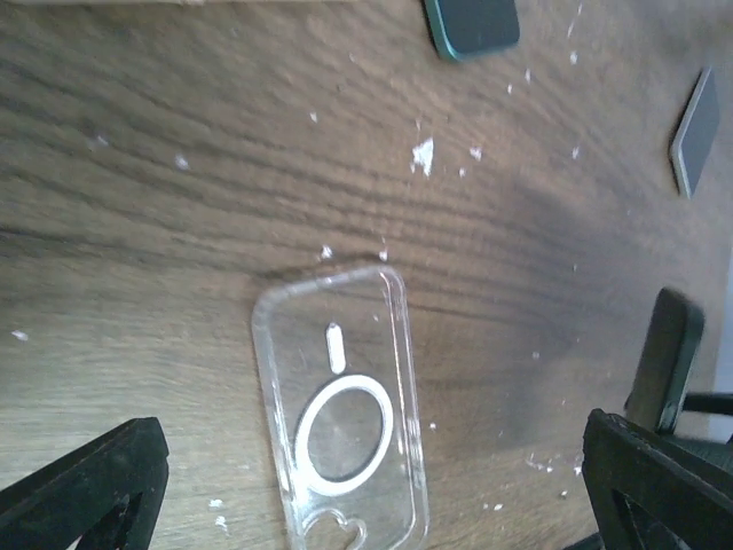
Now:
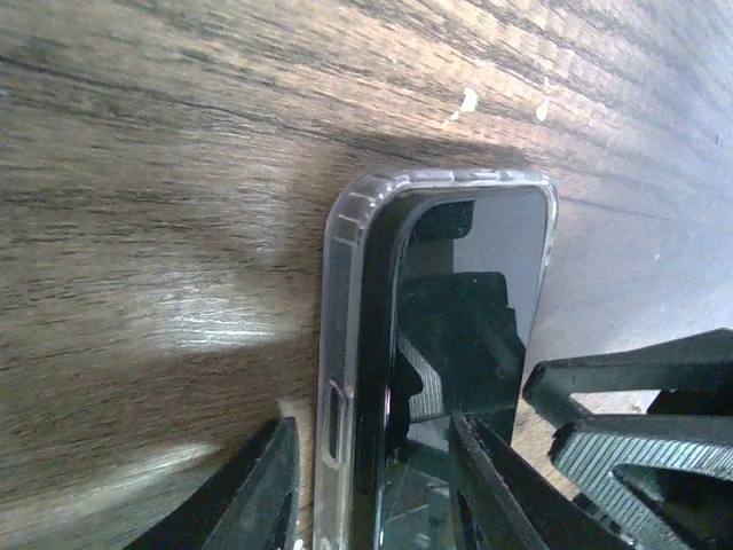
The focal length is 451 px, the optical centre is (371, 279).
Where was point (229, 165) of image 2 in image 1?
[190, 283]
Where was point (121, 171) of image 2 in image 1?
[142, 285]
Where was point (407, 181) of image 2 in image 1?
[279, 291]
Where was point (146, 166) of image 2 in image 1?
[152, 283]
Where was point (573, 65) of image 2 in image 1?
[404, 230]
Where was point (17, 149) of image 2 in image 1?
[106, 276]
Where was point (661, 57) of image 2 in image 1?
[485, 220]
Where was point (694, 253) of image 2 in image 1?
[585, 356]
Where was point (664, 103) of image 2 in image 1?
[499, 247]
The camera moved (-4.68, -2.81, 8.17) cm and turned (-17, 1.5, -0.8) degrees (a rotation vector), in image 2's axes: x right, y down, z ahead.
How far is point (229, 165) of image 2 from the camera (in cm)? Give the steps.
In image 1: (190, 283)
Lens distortion: small
Corrected for the turn = (190, 283) rotated by (17, -1.5, 0.8) degrees = (169, 142)
Shift in x = 169 − 229 = -60 px
Pixels from centre = 169 − 371 = -202 px
Depth = (focal length × move right − pixels from centre × move ahead) / shift = (451 × (-4.68) − (-202) × 8.17) / (-60) = (-2110.68 − (-1650.34)) / (-60) = -460.34 / (-60) = 7.7 cm
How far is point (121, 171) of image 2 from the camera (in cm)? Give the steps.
In image 1: (142, 285)
Lens distortion: small
Corrected for the turn = (142, 285) rotated by (17, -1.5, 0.8) degrees = (118, 143)
Shift in y = 143 − 171 = -28 px
Pixels from centre = 143 − 279 = -136 px
Depth = (focal length × move down − pixels from centre × move ahead) / shift = (451 × (-2.81) − (-136) × 8.17) / (-28) = (-1267.31 − (-1111.12)) / (-28) = -156.19 / (-28) = 5.6 cm
